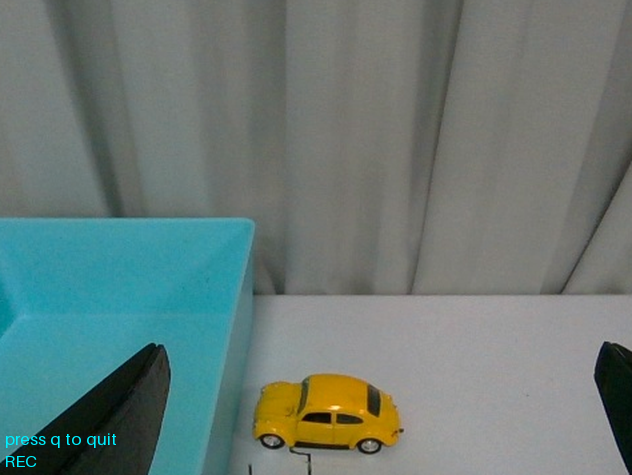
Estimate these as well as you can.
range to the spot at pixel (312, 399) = 37 centimeters
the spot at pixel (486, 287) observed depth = 53 centimeters
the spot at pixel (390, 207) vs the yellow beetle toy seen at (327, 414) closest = the yellow beetle toy seen at (327, 414)
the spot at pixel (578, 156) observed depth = 43 centimeters
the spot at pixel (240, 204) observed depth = 48 centimeters
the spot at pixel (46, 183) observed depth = 45 centimeters
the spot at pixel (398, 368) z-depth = 45 centimeters
